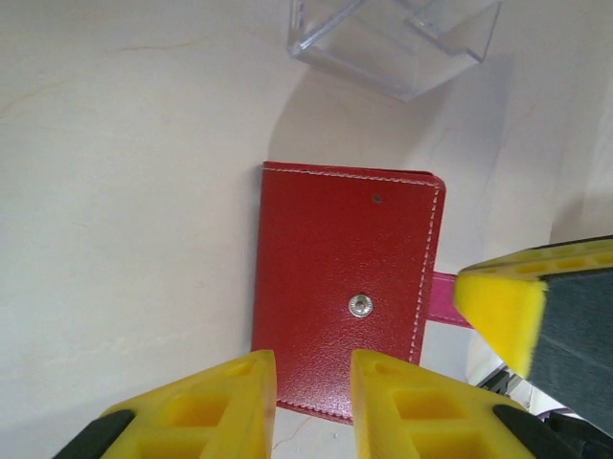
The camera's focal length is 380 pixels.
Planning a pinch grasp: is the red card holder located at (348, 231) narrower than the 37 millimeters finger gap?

no

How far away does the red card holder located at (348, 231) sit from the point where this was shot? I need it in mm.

147 millimeters

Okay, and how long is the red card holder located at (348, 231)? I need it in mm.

105 millimeters

